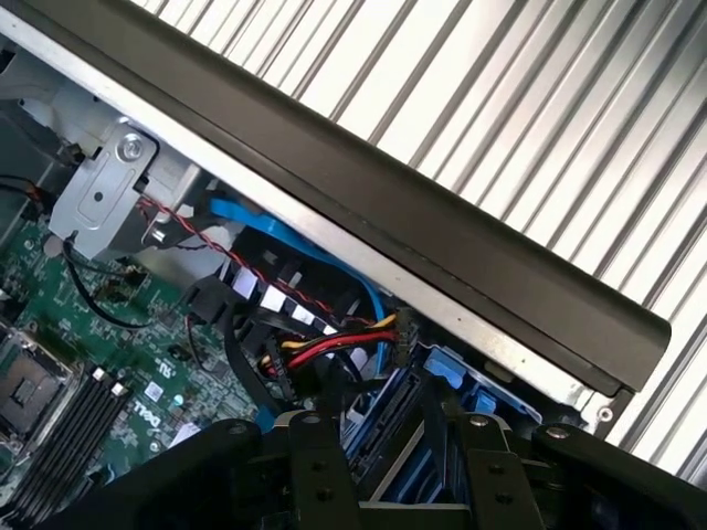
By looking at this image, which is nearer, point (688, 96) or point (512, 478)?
point (512, 478)

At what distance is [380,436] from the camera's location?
188 millimetres

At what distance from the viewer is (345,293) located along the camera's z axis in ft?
0.791

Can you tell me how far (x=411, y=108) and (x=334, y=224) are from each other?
217 mm

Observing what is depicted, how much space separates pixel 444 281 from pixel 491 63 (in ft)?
0.848

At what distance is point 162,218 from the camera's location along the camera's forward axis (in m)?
0.200

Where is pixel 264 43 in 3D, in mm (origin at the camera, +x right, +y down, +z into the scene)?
(-79, -201, 383)

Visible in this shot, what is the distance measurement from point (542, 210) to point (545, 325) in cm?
20.0

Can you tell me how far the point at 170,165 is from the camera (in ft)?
0.890

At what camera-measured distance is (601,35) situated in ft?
1.100

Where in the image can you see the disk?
(372, 417)

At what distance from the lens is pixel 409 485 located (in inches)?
8.49

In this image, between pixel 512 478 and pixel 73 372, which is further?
pixel 73 372

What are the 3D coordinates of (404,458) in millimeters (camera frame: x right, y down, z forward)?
(22, 82, 188)

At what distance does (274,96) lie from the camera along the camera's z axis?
0.630 feet

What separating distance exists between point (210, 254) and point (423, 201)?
0.238 metres

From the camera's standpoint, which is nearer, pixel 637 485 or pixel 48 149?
pixel 637 485

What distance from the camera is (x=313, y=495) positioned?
74mm
